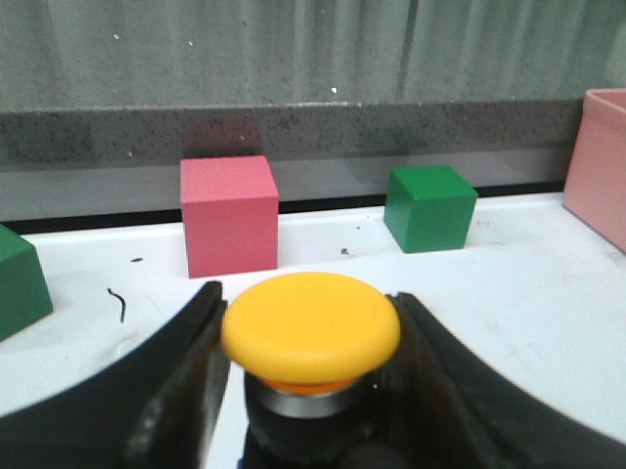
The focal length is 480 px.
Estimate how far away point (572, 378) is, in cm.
26.3
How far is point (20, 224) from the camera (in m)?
0.35
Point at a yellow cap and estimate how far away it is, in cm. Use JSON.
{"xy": [307, 327], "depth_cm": 9.7}
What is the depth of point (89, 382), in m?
0.07
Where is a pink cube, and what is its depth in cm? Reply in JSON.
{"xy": [229, 194], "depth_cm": 29.4}
